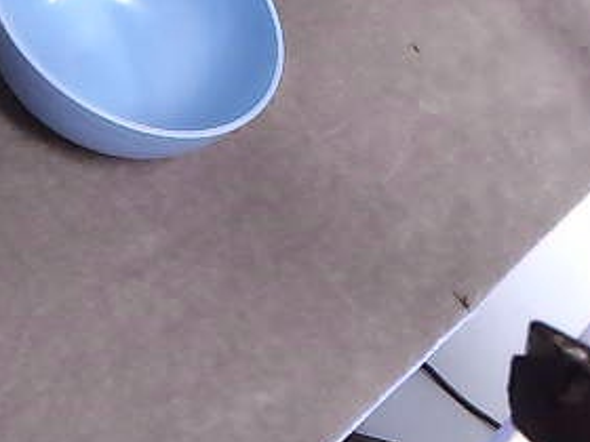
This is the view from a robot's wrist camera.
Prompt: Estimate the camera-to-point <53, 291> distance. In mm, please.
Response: 373mm.

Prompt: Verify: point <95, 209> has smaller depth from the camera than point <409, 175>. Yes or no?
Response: Yes.

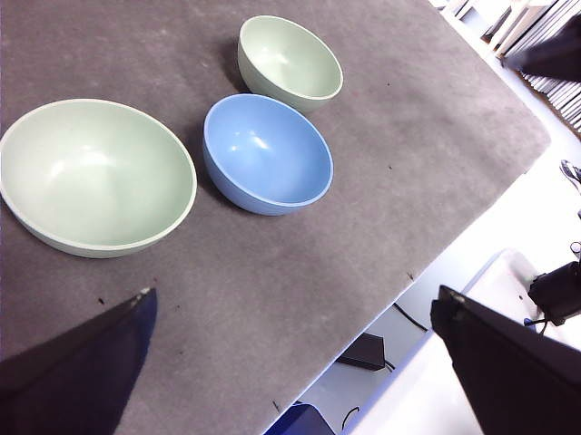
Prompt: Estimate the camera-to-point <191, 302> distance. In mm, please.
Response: 347mm.

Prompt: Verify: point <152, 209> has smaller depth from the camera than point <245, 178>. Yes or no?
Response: Yes.

